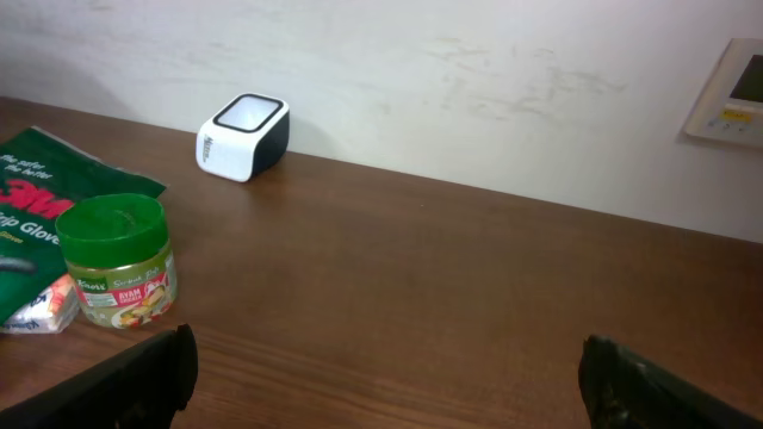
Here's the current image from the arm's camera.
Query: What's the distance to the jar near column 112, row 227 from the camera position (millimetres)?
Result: 267 mm.
